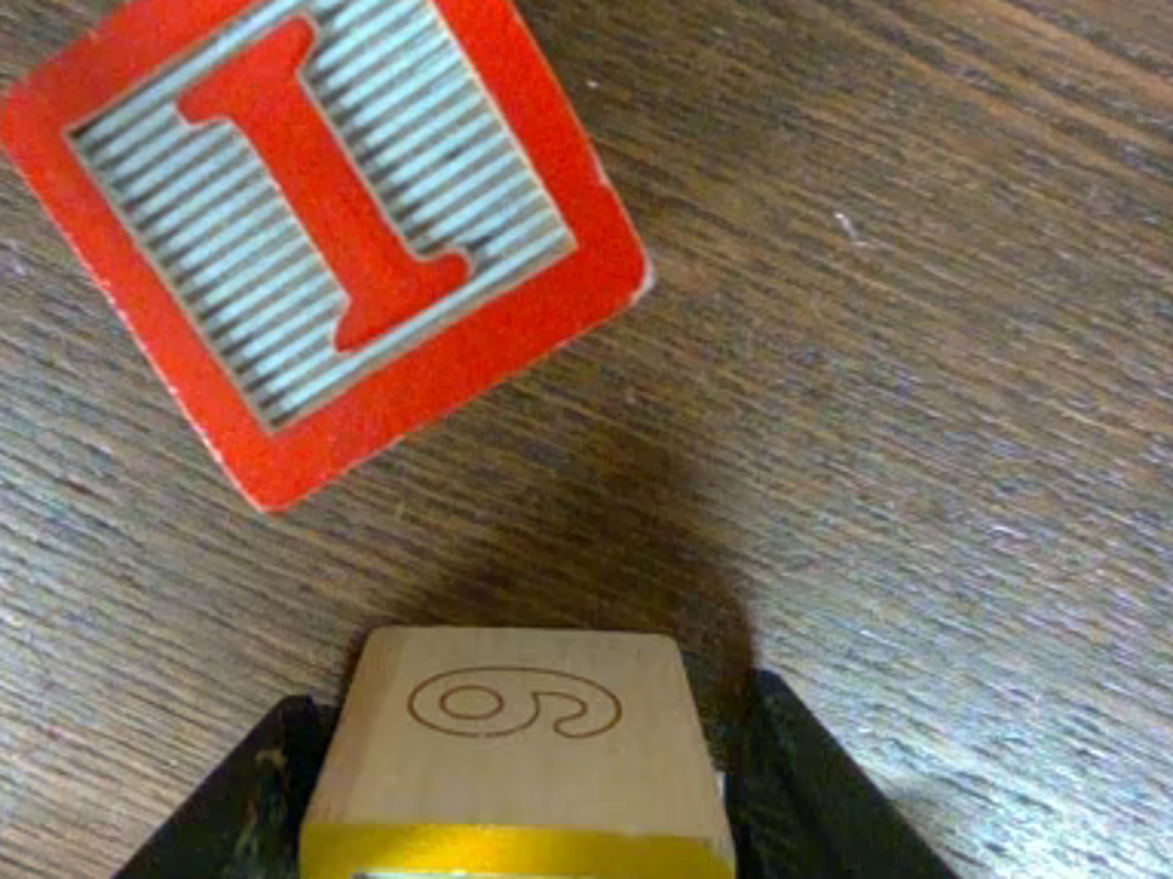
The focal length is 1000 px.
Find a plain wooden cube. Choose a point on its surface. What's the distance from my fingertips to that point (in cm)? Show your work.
Where the fingertips would meet: at (494, 747), depth ≈ 9.5 cm
Plain wooden cube: at (519, 813), depth ≈ 7.3 cm
Ahead = object depth - fingertip depth = 7.3 - 9.5 = -2.2 cm
Right of the fingertips ≈ 0.2 cm
Down from the fingertips ≈ -0.3 cm
Total distance = √(ahead² + right² + down²) = √((-2.2)² + 0.2² + (-0.3)²) = 2.2 cm
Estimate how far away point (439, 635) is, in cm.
9.8
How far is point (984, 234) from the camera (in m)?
0.090
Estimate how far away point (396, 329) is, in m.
0.062
